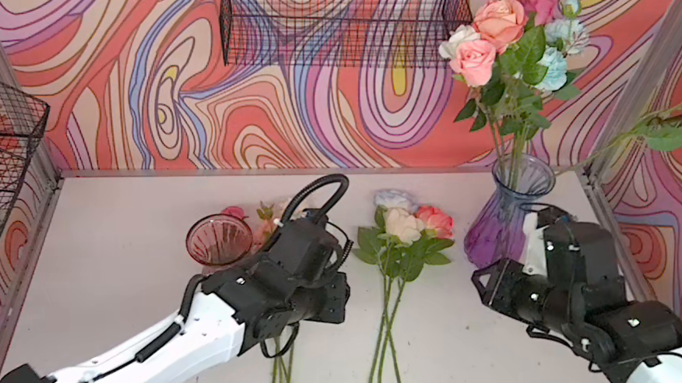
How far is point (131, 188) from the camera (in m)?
1.26
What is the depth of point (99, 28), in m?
1.02
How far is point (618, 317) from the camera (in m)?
0.54
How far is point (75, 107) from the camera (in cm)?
114.2
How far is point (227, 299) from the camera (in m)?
0.57
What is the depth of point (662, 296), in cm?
107.1
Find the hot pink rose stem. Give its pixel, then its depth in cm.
(542, 8), 88.1 cm
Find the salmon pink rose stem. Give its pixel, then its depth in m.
(500, 21), 0.779 m
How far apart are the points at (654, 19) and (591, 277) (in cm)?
69.5
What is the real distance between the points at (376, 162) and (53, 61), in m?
0.68
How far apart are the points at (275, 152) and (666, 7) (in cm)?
77.1
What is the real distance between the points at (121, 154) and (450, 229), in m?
0.71
